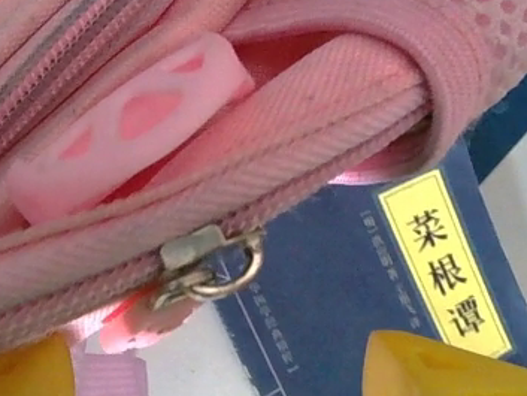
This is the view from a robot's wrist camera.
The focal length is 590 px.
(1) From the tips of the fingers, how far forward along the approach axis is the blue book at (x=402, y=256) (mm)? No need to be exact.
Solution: 147
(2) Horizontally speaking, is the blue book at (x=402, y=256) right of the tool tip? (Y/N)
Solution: Y
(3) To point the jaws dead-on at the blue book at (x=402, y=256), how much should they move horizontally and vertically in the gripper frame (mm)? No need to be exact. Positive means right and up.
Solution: [84, -87]
